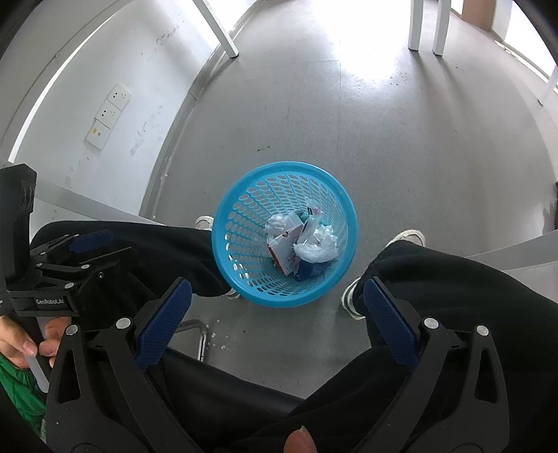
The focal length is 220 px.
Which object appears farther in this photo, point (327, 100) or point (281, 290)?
point (327, 100)

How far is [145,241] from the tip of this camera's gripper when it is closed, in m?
0.28

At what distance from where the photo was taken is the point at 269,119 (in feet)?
2.46

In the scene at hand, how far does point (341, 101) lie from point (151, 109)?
762mm

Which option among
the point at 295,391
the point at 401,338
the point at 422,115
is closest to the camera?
the point at 401,338

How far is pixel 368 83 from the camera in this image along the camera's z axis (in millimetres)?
674

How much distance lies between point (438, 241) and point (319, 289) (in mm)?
427

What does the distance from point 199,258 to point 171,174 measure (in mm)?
565

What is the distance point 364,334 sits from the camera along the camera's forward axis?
48.2 centimetres

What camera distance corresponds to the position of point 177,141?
2.819 feet

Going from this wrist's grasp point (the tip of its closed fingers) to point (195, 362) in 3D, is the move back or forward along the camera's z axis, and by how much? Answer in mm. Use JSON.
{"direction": "forward", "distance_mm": 92}

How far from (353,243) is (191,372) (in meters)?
0.30

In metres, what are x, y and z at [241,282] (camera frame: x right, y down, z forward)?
(-0.063, 0.111, 0.372)

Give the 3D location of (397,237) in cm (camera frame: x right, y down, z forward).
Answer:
(29.9, 4.2, 47.4)

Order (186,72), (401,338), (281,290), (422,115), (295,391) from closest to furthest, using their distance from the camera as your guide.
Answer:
(401,338), (281,290), (295,391), (422,115), (186,72)

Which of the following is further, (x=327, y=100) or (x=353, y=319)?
(x=327, y=100)

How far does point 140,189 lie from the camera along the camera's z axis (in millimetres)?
720

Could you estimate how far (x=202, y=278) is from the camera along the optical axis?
422mm

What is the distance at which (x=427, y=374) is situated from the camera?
0.04 meters

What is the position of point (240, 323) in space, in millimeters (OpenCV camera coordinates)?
(-108, 306, 582)

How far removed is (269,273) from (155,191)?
615 mm

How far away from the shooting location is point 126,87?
1.754ft

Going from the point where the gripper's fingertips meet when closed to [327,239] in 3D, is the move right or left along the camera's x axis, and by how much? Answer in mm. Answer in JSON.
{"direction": "right", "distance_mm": 113}

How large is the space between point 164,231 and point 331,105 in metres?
0.69

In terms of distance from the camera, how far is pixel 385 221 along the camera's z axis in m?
0.54

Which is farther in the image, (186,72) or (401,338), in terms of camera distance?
(186,72)

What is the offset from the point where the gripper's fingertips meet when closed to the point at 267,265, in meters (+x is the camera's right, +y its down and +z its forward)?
(-0.027, 0.079, 0.425)
